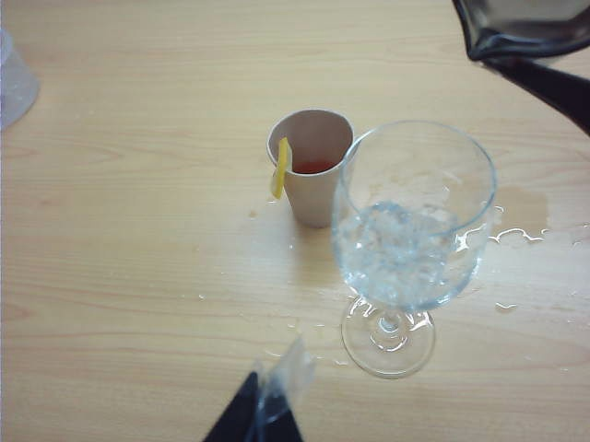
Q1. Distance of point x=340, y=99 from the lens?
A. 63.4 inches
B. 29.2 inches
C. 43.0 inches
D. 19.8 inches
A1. D.

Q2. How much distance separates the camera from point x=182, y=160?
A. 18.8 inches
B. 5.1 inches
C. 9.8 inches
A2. A.

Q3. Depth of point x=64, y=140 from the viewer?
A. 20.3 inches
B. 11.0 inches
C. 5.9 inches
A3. A.

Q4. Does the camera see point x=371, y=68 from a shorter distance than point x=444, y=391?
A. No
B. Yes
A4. A.

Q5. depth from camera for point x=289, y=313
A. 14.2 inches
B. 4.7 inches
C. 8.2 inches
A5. A.

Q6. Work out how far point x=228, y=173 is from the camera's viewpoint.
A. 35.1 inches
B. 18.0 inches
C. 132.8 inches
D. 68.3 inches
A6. B.

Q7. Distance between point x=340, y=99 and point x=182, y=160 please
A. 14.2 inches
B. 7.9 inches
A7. B.

